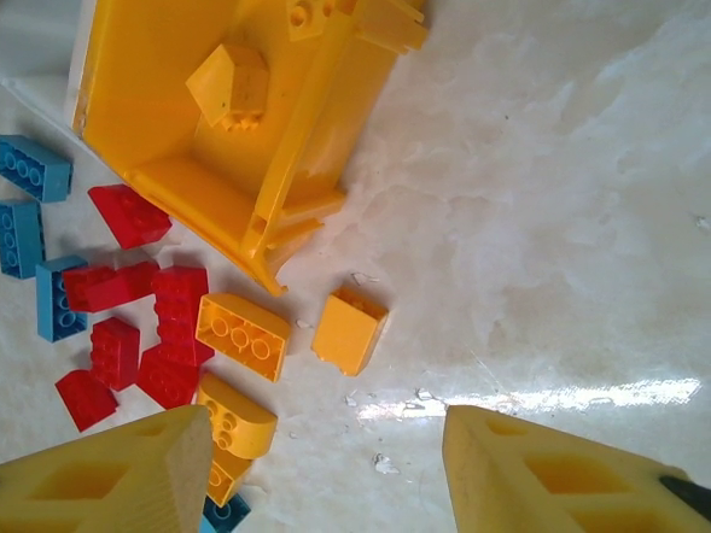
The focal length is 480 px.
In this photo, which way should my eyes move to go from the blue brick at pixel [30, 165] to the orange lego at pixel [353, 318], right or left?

right

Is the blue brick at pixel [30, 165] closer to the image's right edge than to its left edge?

no

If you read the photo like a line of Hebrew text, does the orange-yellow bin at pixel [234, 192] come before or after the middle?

after

